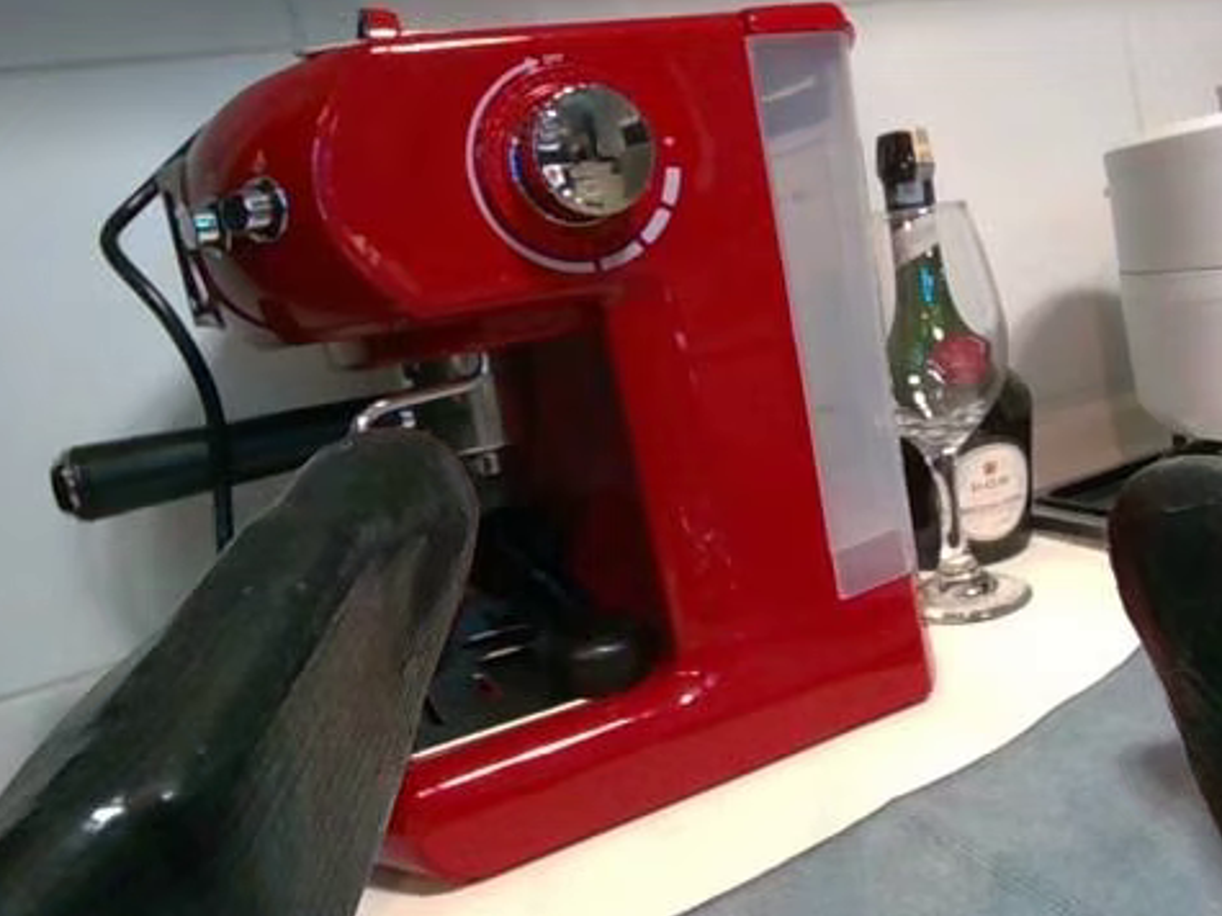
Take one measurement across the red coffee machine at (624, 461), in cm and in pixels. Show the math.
Real span ≈ 28.3 cm
Edge pixels: (474, 33), (734, 774)
Span in pixels = √((734 − 474)² + (774 − 33)²) = 785 px
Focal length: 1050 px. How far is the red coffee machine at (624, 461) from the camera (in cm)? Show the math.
Depth = focal length × real span / span in pixels = 1050 × 28.3 / 785 = 37.9 cm
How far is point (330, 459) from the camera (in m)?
0.085
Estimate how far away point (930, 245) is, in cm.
58.1
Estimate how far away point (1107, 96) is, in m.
0.792
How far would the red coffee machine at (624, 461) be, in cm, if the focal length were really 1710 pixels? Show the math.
Depth = focal length × real span / span in pixels = 1710 × 28.3 / 785 = 61.6 cm
